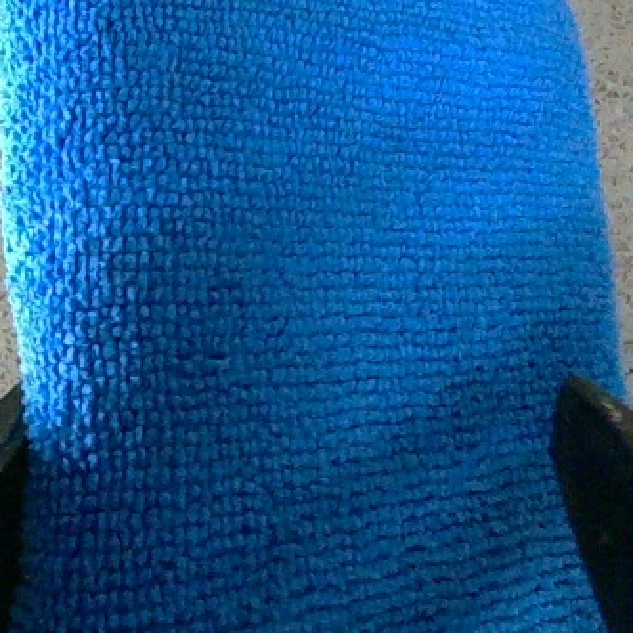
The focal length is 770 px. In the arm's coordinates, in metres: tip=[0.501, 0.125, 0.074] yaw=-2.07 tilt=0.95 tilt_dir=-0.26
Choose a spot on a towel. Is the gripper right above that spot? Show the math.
Towel: pixel (310, 285)
Going straight down, the gripper lands at: (293, 406)
Gap right in the picture: about 0.004 m
Gap up in the picture: about 0.013 m
Picture right, in the arm's axes = (cos(yaw), sin(yaw)) = (cos(-2.07), sin(-2.07)) = (-0.479, -0.878)
Picture up, in the arm's axes = (-sin(yaw), cos(yaw)) = (0.878, -0.479)
Move = gap right * picture right + gap up * picture up = 0.004 * (-0.479, -0.878) + 0.013 * (0.878, -0.479) = (0.009, -0.010) m
Goal = tip + move = (0.501, 0.125) + (0.009, -0.010) = (0.510, 0.115) m
Distance to move = sqrt(0.009^2 + (-0.010)^2) = 0.013 m
Lined up (within 0.02 m)? 0.013 < 0.02, so yes
